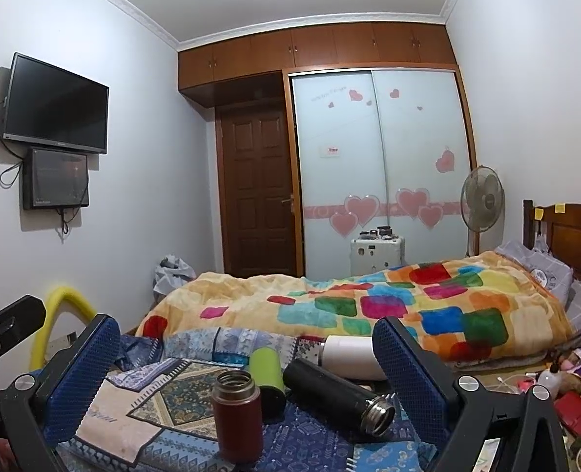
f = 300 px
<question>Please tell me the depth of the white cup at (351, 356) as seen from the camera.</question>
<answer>It's 50.7 centimetres away.</answer>
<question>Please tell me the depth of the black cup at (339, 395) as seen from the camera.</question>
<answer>It's 39.5 centimetres away.</answer>
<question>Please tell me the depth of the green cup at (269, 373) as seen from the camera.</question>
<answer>It's 46.2 centimetres away.</answer>
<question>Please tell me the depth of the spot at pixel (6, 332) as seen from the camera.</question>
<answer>It's 8.5 centimetres away.</answer>
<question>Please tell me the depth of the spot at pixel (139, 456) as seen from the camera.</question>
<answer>It's 29.6 centimetres away.</answer>
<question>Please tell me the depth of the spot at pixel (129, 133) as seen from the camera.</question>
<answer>It's 178.4 centimetres away.</answer>
